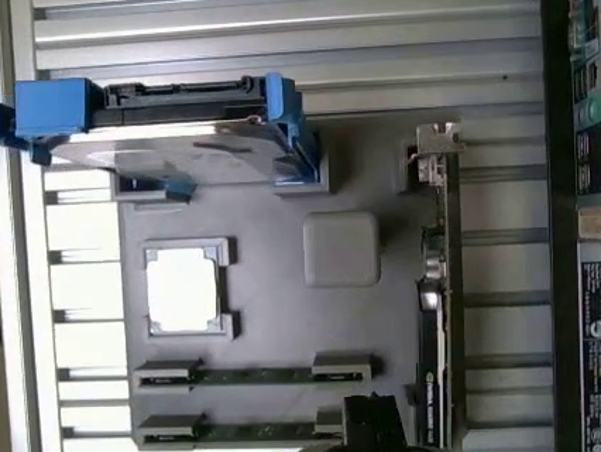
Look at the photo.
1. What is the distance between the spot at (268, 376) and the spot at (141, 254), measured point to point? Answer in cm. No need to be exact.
11
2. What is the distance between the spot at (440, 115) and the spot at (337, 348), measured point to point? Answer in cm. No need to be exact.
16
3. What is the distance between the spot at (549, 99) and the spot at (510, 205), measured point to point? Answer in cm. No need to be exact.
7
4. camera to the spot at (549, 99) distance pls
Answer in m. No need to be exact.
0.32
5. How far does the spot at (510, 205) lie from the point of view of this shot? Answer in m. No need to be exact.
0.34
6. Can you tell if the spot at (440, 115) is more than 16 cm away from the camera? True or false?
True.
